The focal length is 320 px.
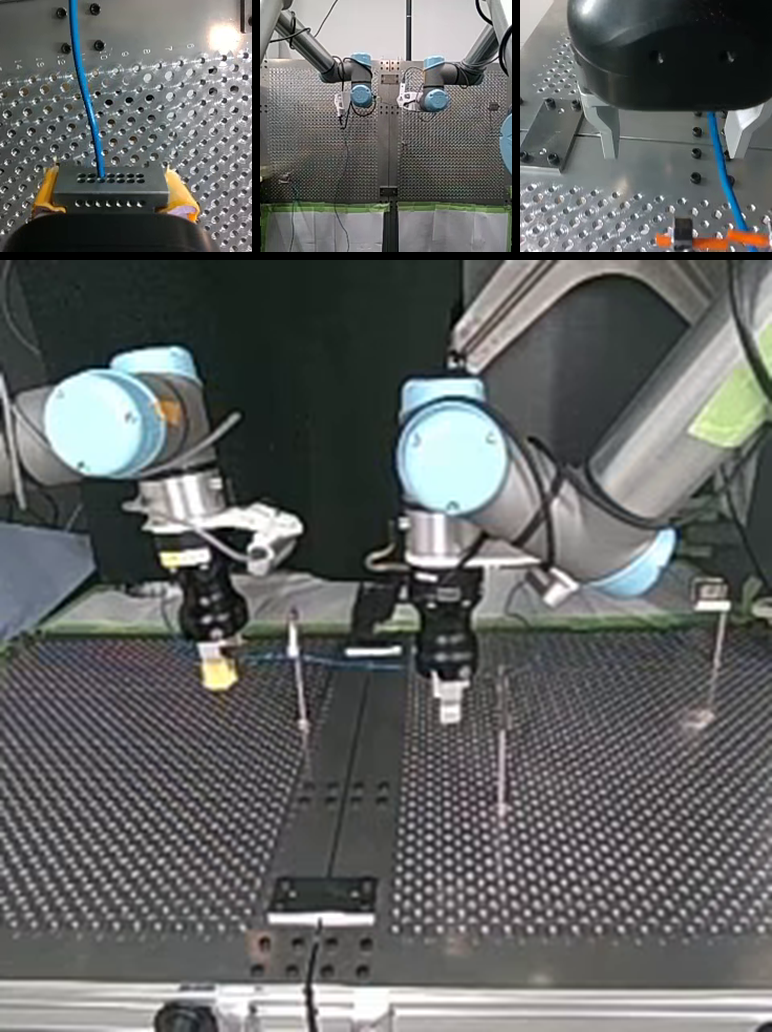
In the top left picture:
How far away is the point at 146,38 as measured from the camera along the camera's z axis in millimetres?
294

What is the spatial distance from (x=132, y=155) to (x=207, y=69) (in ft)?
0.36

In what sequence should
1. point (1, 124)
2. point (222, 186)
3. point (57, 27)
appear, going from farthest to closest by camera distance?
point (222, 186), point (1, 124), point (57, 27)

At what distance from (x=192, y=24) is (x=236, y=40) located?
44 millimetres

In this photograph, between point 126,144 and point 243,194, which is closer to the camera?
point 126,144

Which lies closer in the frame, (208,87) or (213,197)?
(208,87)

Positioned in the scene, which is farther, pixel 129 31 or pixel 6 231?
pixel 6 231

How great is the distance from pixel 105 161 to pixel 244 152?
0.14m

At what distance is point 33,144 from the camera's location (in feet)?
1.03

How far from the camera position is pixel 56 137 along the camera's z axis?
0.31 meters

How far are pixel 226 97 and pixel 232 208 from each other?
12.2cm

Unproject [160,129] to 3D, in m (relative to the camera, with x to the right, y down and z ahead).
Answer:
(0.034, 0.004, 0.319)

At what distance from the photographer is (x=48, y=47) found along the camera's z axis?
290mm

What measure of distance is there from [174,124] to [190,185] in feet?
0.23

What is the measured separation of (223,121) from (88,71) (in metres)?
0.14

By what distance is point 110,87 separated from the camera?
0.30 meters

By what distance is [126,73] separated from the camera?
0.30 meters

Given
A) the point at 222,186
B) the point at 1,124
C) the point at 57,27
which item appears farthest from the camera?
the point at 222,186

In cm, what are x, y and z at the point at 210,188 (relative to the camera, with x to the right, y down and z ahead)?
(8.9, 6.6, 33.9)

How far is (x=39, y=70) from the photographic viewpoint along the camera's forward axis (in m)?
0.29

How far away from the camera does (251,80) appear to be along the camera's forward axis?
310 millimetres

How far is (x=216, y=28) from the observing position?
11.64 inches

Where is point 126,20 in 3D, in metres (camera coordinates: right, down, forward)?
(0.000, -0.095, 0.288)
